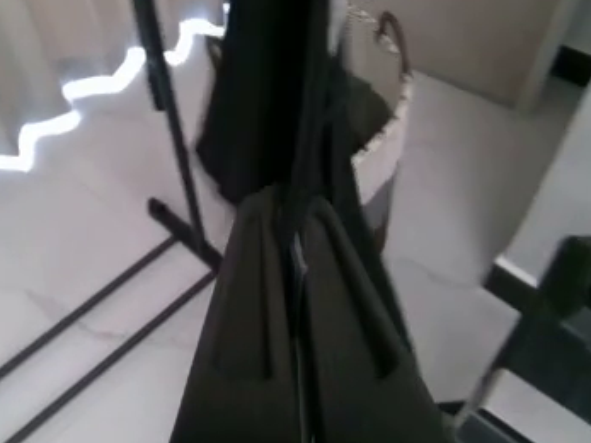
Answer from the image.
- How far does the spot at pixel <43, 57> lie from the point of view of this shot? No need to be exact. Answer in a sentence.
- From the lens, the spot at pixel <43, 57> is about 141 centimeters away.
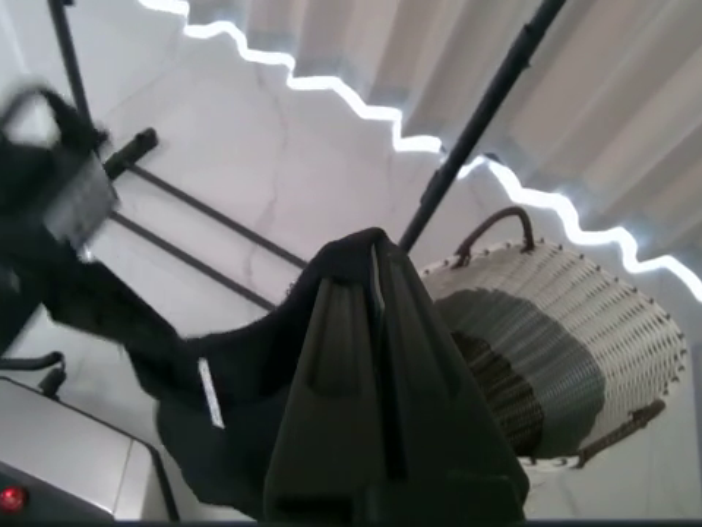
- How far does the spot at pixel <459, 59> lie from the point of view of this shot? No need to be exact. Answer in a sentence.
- From the lens, the spot at pixel <459, 59> is about 123 centimeters away.
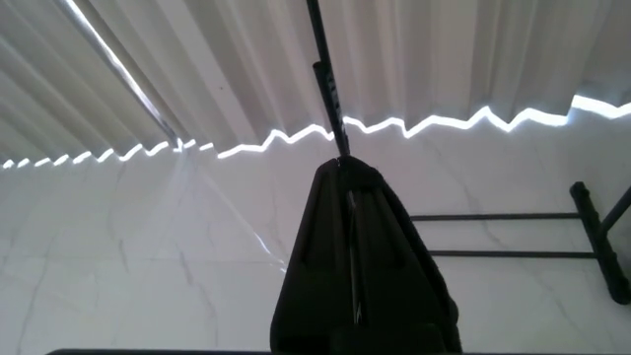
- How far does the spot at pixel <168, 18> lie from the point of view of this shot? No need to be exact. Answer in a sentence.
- From the lens, the spot at pixel <168, 18> is about 123 centimeters away.
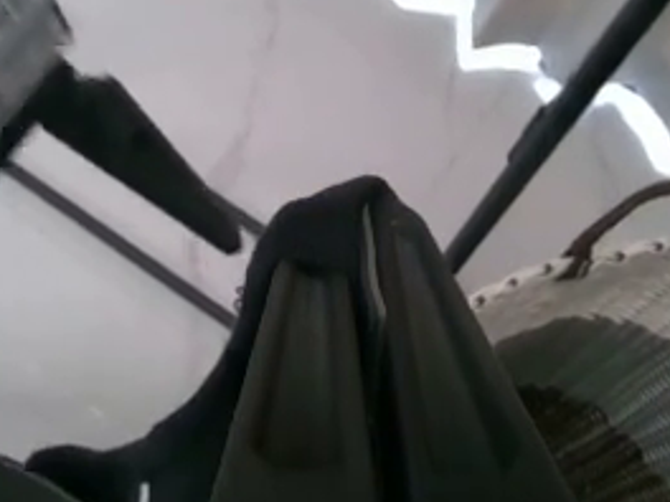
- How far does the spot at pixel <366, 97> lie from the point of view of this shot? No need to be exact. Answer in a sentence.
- From the lens, the spot at pixel <366, 97> is about 134 centimeters away.
